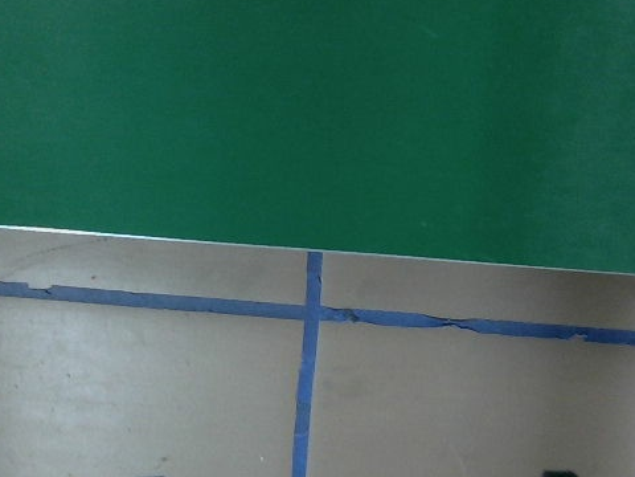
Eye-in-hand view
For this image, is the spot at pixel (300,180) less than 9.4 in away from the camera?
no
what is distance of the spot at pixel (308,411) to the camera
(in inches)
about 16.4 in
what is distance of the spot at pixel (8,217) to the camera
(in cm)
about 33.2 cm
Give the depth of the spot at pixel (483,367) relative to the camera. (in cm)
about 41.5 cm
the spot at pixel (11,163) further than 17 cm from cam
yes
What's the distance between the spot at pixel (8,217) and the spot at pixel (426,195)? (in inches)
about 9.0 in
